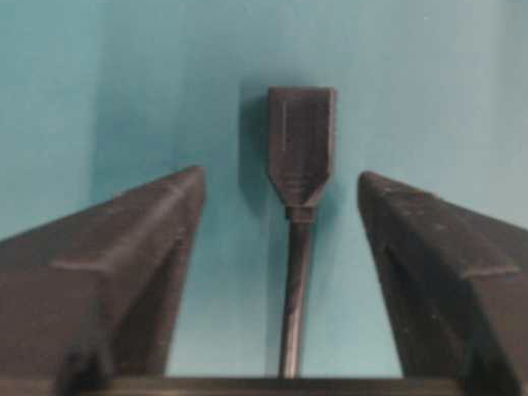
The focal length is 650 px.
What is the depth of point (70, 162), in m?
0.181
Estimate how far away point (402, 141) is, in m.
0.184
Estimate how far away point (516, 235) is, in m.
0.096
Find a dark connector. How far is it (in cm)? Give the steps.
Pixel: (302, 112)
Edges: (302, 87), (302, 333)
Span in pixels = 333 − 87 = 246 px
Actual span ≈ 6.8 cm
Distance = focal length × actual span ÷ span in pixels = 650 × 6.8 ÷ 246 = 18.0 cm
